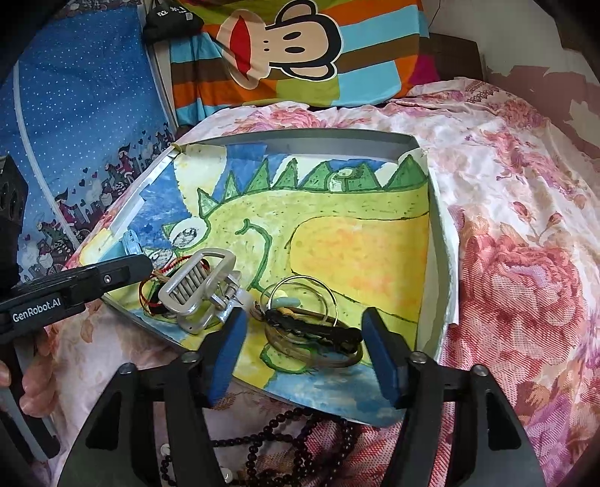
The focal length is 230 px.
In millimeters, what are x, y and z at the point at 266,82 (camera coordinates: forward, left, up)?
(885, 169, 829)

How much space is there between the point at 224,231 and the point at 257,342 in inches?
4.82

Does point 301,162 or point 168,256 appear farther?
point 301,162

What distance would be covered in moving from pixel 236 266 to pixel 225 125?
398mm

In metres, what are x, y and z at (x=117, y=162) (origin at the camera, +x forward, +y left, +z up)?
(0.696, 0.786, 0.389)

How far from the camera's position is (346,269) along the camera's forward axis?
0.168 meters

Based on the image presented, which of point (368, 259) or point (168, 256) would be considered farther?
point (168, 256)

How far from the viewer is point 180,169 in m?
0.302

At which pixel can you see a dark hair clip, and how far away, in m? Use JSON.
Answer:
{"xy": [319, 332], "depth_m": 0.122}

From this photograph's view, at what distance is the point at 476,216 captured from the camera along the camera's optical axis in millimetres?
176

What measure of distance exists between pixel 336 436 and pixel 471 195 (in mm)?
277

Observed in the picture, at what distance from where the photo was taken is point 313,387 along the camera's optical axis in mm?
95

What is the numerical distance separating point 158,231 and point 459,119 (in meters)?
0.844

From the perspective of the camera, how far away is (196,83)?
0.945 meters

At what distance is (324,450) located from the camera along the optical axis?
0.337ft

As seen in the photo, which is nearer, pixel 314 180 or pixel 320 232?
pixel 320 232

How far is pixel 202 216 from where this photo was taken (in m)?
0.237

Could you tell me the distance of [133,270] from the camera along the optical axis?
12.9cm
